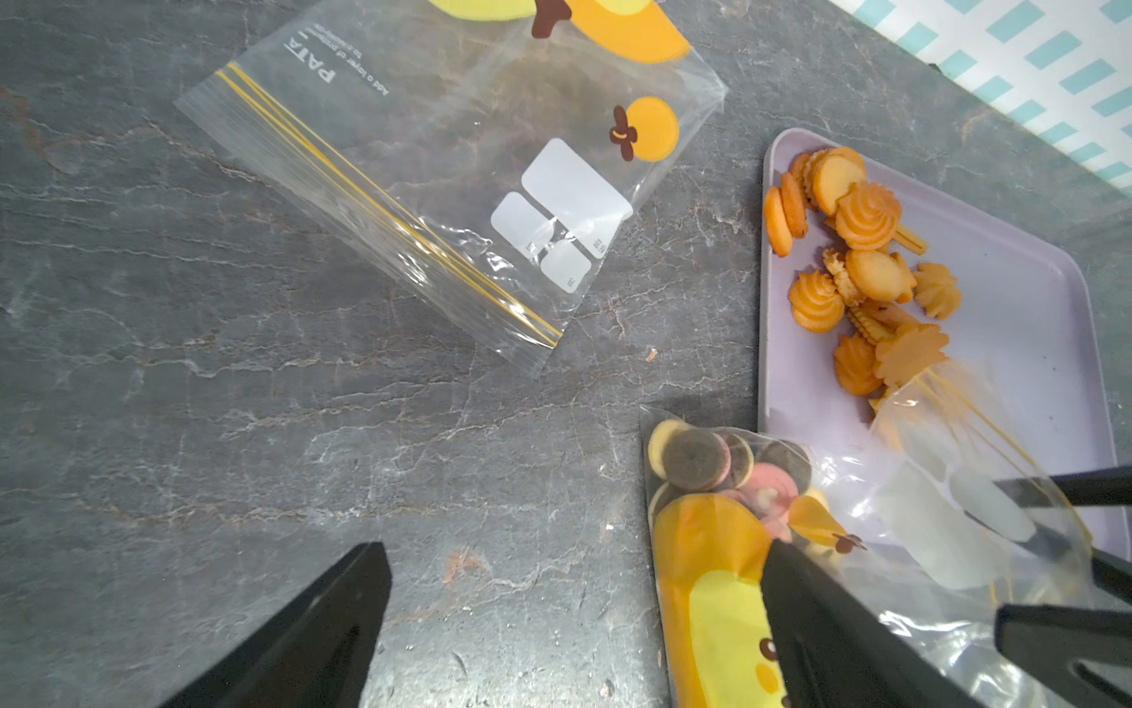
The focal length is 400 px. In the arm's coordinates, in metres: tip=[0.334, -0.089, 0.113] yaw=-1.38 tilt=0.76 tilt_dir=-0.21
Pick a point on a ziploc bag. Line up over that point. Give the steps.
Ziploc bag: pixel (469, 131)
Spot straight below the gripper: (498, 502)
Gap right in the picture ≈ -0.025 m
Gap up in the picture ≈ 0.152 m
Picture right, in the arm's axes = (cos(yaw), sin(yaw)) = (cos(-1.38), sin(-1.38)) = (0.190, -0.982)
Picture up, in the arm's axes = (-sin(yaw), cos(yaw)) = (0.982, 0.190)
Move = gap right × picture right + gap up × picture up = -0.025 × (0.190, -0.982) + 0.152 × (0.982, 0.190) = (0.145, 0.053) m
New position = tip + move = (0.334, -0.089) + (0.145, 0.053) = (0.479, -0.036) m
Length of the move = √(0.145² + 0.053²) = 0.154 m
Lined up to begin with (within 0.02 m)? 0.154 ≥ 0.02, so no
